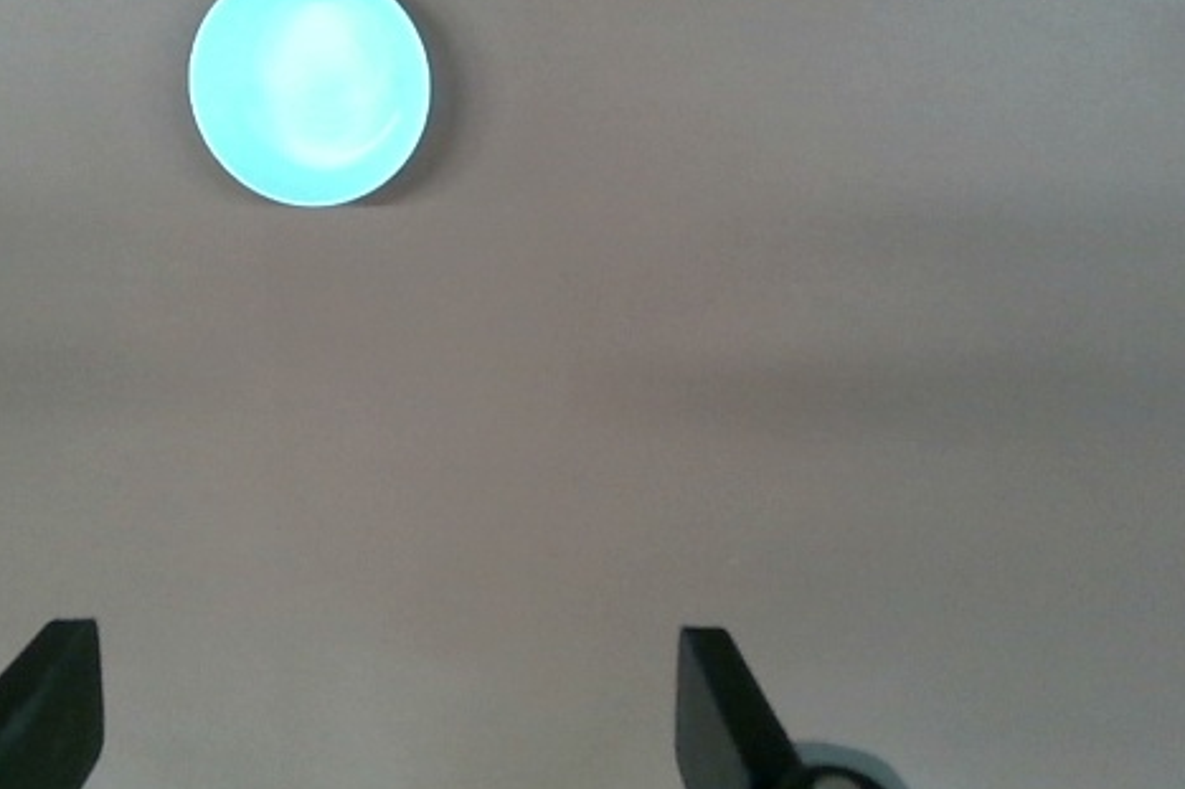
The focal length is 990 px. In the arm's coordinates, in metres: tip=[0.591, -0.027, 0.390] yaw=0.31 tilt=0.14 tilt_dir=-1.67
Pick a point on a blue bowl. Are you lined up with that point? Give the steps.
Blue bowl: at (310, 82)
Going straight down, the gripper lands at: (475, 227)
Error right in the image ~ -0.087 m
Error up in the image ~ 0.079 m
Image right, in the arm's axes = (cos(yaw), sin(yaw)) = (cos(0.31), sin(0.31)) = (0.952, 0.305)
Image up, in the arm's axes = (-sin(yaw), cos(yaw)) = (-0.305, 0.952)
Move = error right * image right + error up * image up = -0.087 * (0.952, 0.305) + 0.079 * (-0.305, 0.952) = (-0.107, 0.049) m
Goal = tip + move = (0.591, -0.027) + (-0.107, 0.049) = (0.484, 0.022) m
Length of the move = sqrt((-0.107)**2 + 0.049**2) = 0.118 m
Lined up (within 0.02 m)? 0.118 >= 0.02, so no
